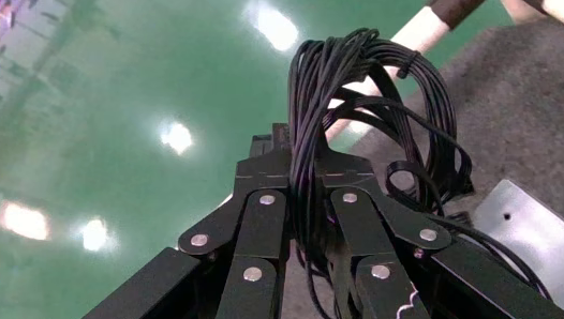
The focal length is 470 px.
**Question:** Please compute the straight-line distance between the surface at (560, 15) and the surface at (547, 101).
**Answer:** 7.5 cm

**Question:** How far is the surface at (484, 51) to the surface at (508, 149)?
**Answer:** 9.7 cm

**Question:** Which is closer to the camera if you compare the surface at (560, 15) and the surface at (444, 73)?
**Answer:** the surface at (560, 15)

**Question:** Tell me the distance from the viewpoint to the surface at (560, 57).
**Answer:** 36.5 cm

